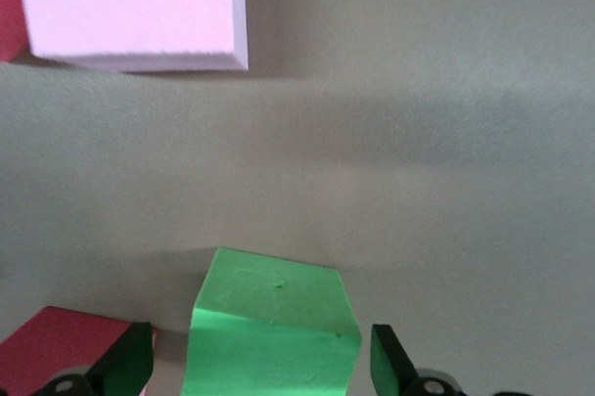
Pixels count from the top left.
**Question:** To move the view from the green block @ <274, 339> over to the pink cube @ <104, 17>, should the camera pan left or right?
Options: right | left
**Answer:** left

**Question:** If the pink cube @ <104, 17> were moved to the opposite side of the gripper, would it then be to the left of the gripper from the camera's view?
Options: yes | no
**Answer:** no

